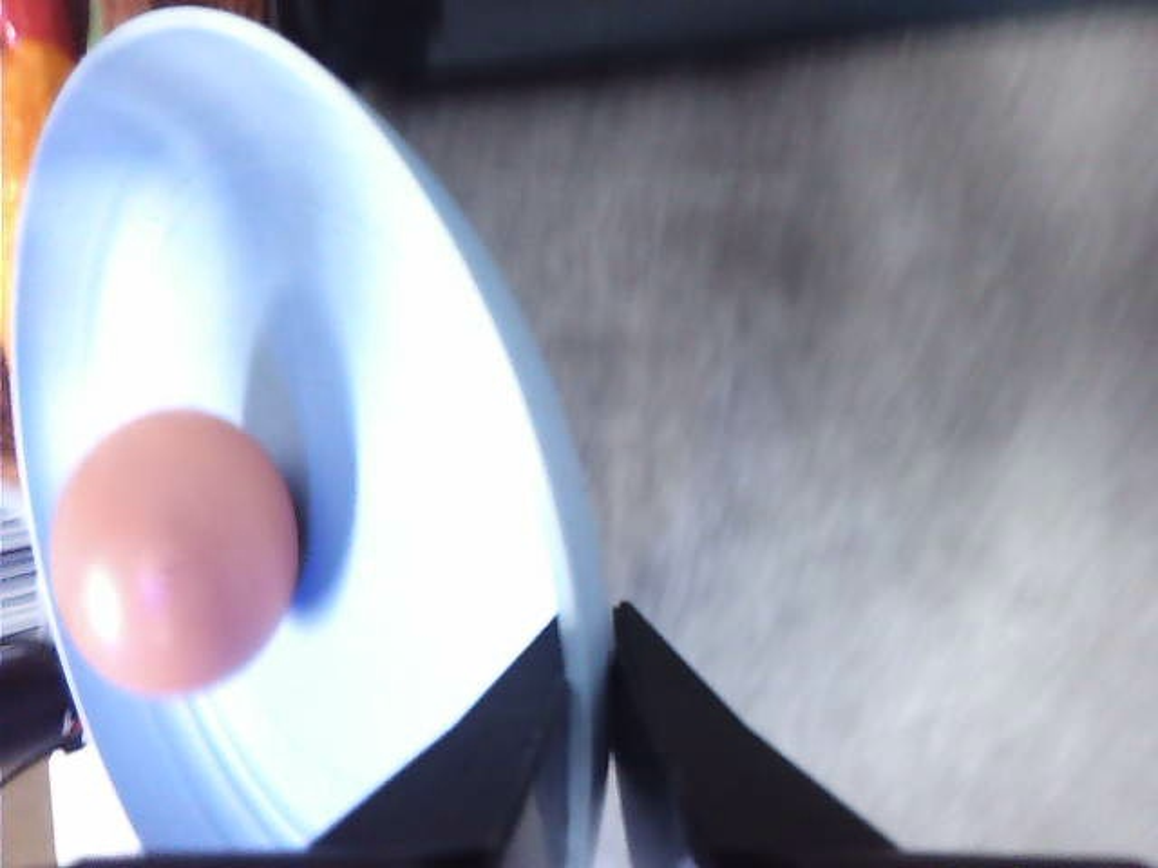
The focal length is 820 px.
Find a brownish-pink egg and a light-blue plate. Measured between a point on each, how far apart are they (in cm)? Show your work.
Brownish-pink egg: pixel (174, 525), depth ≈ 15.8 cm
Light-blue plate: pixel (243, 254), depth ≈ 16.7 cm
Gap across the image ≈ 5.5 cm
Depth gap = 16.7 - 15.8 = 0.9 cm
Straight-line distance = sqrt(gap across the image^2 + depth gap^2) = sqrt(5.5^2 + 0.9^2) = 5.6 cm
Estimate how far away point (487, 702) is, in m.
0.091
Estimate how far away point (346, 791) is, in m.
0.171
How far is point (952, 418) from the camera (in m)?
0.158
